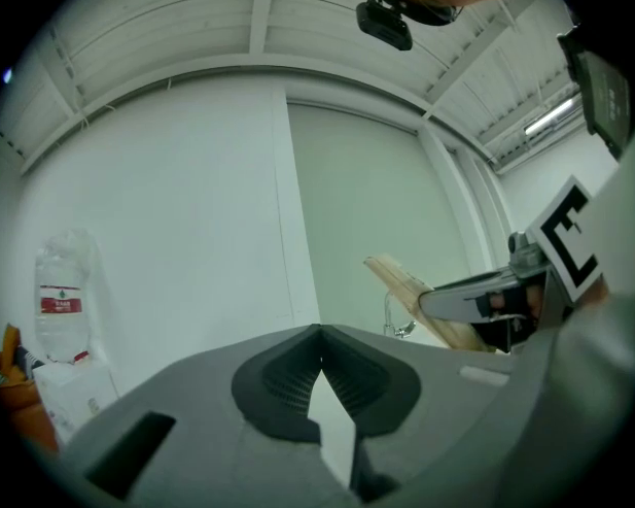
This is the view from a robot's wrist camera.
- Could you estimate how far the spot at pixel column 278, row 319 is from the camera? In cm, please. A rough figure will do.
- 50 cm.
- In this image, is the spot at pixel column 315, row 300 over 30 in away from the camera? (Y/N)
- N.
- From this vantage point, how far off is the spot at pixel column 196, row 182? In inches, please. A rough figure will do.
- 20 in.
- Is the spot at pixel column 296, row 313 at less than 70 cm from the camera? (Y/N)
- Y.
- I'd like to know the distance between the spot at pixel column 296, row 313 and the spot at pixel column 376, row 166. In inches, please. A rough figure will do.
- 44 in.
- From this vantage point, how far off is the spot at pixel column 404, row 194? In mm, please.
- 1041 mm.
